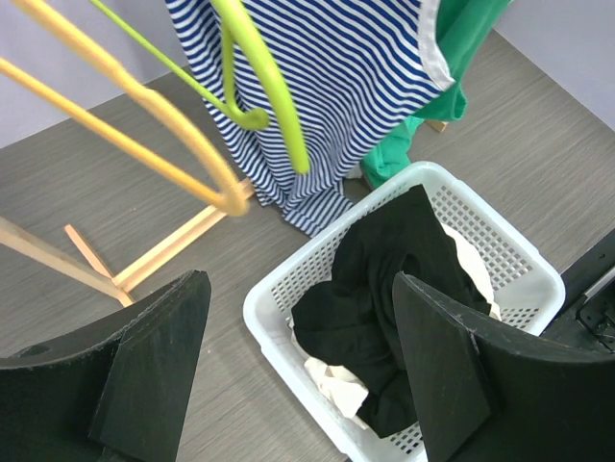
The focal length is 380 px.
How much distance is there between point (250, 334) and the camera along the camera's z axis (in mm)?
532

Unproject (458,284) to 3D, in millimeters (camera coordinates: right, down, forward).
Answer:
(191, 65, 477)

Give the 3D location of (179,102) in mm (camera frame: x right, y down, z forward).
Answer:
(-235, -237, 682)

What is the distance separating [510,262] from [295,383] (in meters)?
0.334

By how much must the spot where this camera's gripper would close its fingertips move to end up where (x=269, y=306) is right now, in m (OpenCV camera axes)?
(-0.046, 0.075, 0.332)

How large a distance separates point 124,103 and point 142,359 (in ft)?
2.323

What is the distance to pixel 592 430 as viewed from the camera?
0.170 ft

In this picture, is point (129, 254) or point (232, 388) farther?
point (129, 254)

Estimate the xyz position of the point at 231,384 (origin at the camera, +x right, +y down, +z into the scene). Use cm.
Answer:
(-10.4, 20.3, 50.5)

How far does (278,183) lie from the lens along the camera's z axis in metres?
0.537

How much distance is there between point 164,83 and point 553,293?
0.714m

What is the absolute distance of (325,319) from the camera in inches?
17.12

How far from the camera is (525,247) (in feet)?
1.606

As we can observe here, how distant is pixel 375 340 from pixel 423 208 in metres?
0.191

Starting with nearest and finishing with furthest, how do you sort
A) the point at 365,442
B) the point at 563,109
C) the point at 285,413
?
1. the point at 365,442
2. the point at 285,413
3. the point at 563,109

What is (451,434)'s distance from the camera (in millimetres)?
91

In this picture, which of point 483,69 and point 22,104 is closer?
point 22,104

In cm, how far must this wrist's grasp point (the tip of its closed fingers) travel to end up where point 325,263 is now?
37.0

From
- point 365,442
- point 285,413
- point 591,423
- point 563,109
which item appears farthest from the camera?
point 563,109

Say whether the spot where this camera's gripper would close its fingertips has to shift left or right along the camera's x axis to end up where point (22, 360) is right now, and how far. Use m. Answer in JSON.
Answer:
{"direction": "left", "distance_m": 0.044}

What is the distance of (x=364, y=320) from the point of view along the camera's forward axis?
1.390 ft

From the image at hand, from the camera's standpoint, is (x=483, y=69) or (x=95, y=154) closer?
(x=95, y=154)

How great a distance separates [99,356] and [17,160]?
720 mm

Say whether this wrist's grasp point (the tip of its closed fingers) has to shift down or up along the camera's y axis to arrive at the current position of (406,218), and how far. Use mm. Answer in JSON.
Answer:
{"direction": "up", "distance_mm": 38}

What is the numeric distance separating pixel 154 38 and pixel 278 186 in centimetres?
35.7

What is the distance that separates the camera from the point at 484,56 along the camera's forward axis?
775mm

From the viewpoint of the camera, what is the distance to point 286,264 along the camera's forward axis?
46.2 centimetres
